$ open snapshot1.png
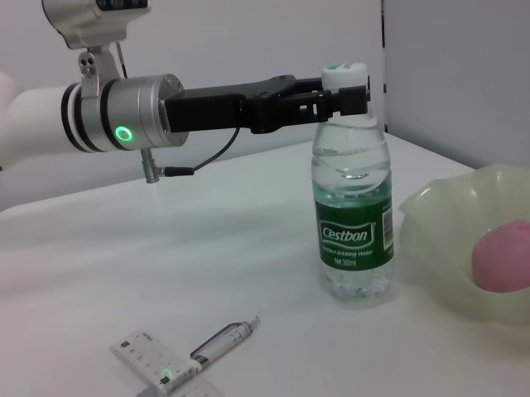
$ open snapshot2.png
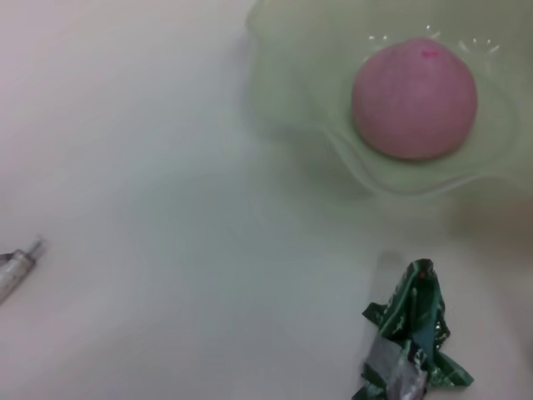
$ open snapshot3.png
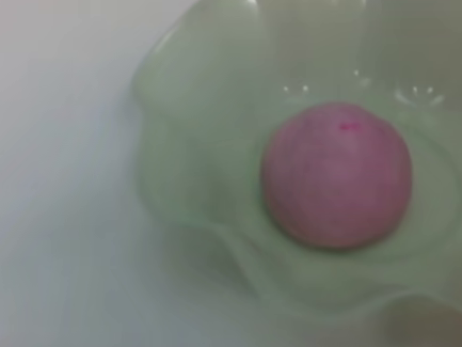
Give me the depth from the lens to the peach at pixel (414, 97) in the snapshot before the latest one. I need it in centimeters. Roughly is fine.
25
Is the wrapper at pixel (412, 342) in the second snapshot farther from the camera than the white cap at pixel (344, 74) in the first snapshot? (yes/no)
no
